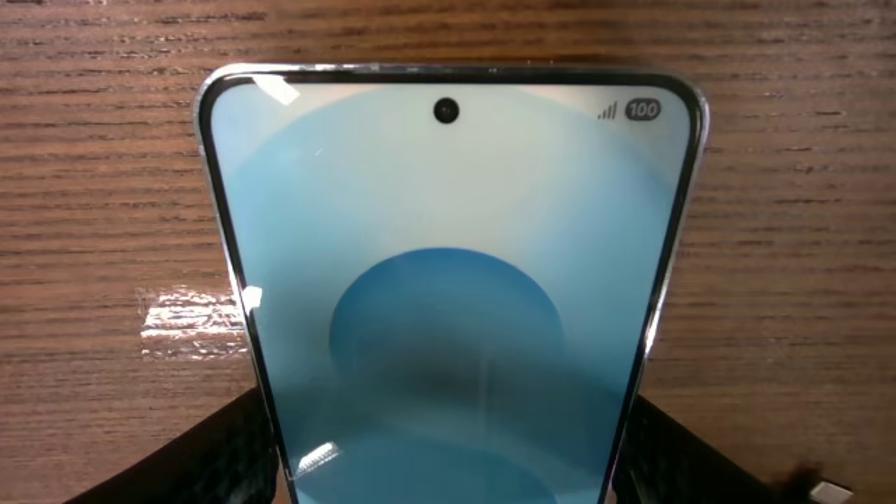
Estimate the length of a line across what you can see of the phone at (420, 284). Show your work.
Physical size: about 7.2 cm
Opposite edges: (233, 284), (665, 284)
Size in the image = 665 - 233 = 432 px
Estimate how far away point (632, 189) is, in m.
0.069
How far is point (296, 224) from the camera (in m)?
0.071
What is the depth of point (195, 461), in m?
0.066
